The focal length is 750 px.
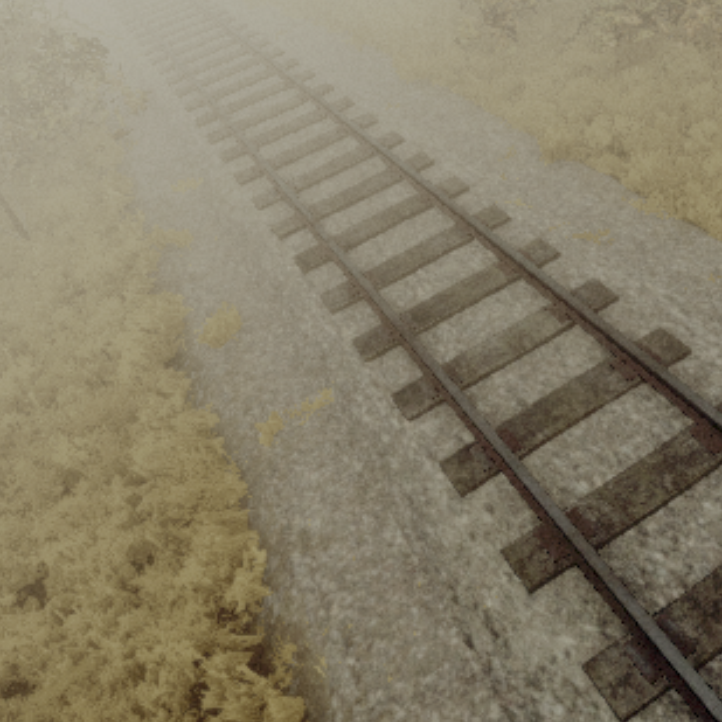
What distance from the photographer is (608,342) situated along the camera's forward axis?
22.9 ft

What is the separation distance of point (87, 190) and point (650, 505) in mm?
12411

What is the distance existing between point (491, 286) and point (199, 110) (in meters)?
9.19

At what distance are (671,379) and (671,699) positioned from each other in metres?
2.49

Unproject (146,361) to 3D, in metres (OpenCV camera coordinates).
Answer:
(-2.61, -0.06, 9.68)

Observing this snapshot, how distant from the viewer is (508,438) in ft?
21.7

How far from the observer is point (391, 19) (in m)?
16.2

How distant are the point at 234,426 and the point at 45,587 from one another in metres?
2.35

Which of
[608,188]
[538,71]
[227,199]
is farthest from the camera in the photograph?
[538,71]

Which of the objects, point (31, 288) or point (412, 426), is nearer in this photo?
point (412, 426)

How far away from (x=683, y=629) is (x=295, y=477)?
369 centimetres

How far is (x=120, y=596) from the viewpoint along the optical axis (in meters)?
7.53

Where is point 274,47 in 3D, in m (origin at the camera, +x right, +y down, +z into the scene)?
(-1.96, -7.14, 16.46)

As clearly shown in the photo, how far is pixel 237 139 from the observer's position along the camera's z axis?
13077 mm

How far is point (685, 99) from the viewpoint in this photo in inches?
411

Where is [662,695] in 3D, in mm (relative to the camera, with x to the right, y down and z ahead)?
(1925, 2086, 4890)

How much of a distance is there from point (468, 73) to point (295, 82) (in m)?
3.38

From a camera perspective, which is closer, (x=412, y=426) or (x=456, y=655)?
(x=456, y=655)

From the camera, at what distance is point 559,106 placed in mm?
11510

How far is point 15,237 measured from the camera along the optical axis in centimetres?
1348

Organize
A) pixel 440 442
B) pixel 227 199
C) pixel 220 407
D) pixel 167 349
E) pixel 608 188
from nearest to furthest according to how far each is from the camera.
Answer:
pixel 440 442 < pixel 220 407 < pixel 608 188 < pixel 167 349 < pixel 227 199

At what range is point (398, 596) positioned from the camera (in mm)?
6184

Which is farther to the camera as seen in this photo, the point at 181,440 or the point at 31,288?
the point at 31,288
